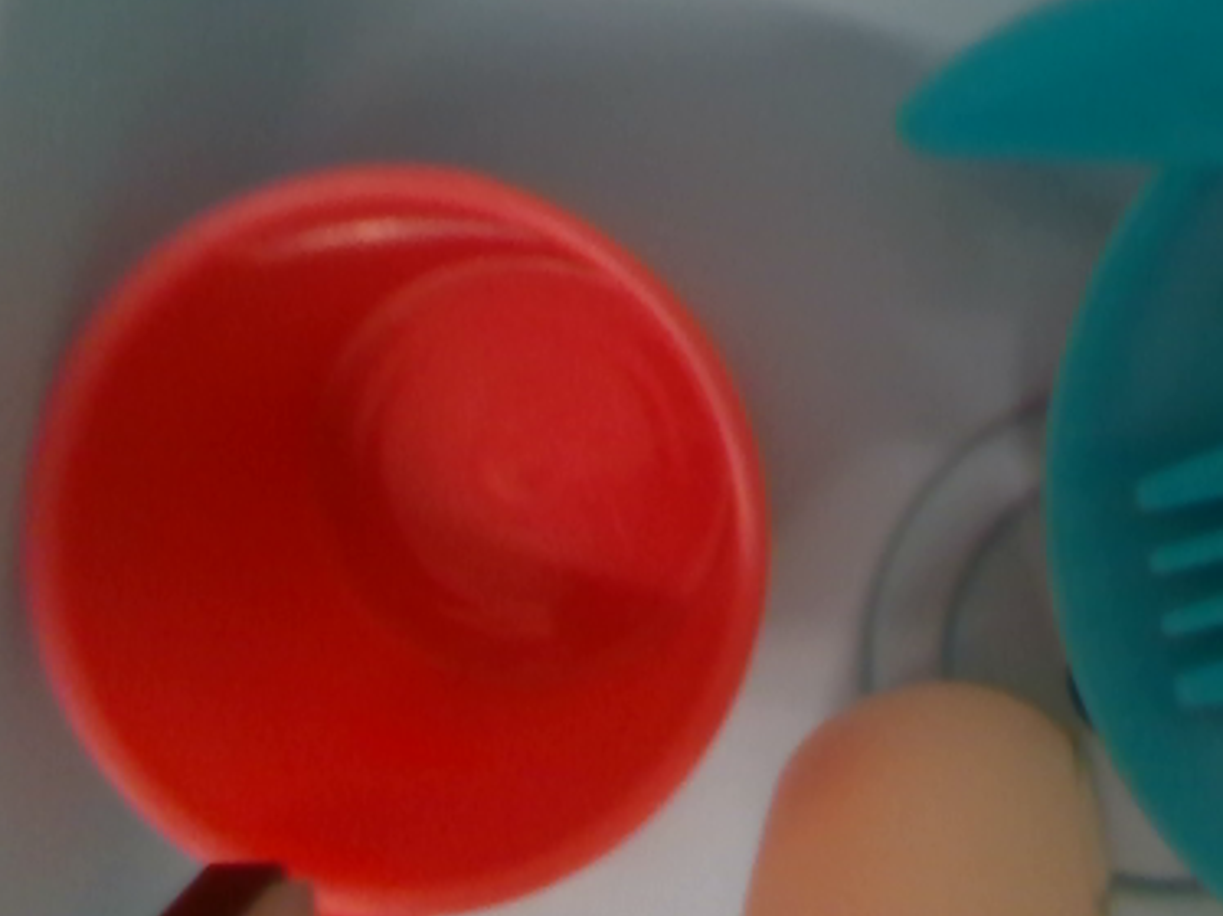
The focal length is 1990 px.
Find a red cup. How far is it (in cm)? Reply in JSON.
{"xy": [400, 515], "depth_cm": 19.6}
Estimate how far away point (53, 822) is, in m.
0.173
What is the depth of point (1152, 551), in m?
0.183
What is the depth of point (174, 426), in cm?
17.0
